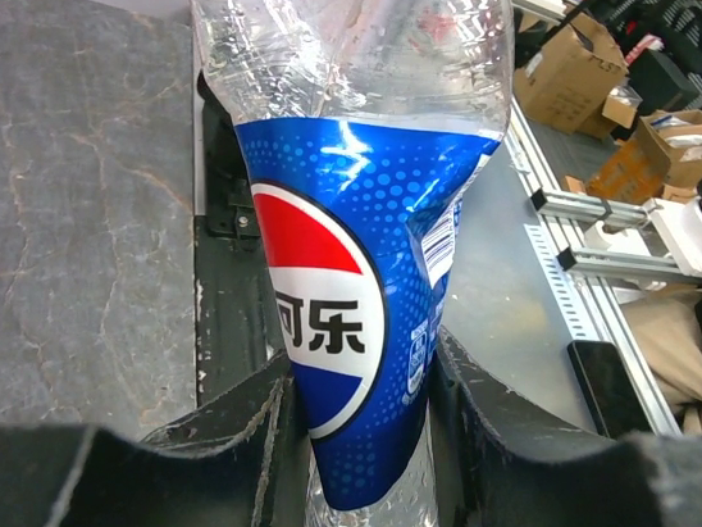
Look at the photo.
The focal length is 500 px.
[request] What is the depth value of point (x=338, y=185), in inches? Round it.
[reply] Estimated at 4 inches.
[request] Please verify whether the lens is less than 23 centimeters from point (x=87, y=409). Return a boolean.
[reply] false
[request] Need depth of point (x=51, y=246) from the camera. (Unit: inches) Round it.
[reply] Estimated at 18 inches.
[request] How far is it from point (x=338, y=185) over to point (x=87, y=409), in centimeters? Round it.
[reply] My estimate is 38 centimeters.
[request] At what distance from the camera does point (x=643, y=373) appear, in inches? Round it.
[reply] That's 26 inches.
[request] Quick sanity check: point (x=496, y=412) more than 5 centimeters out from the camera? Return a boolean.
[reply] true
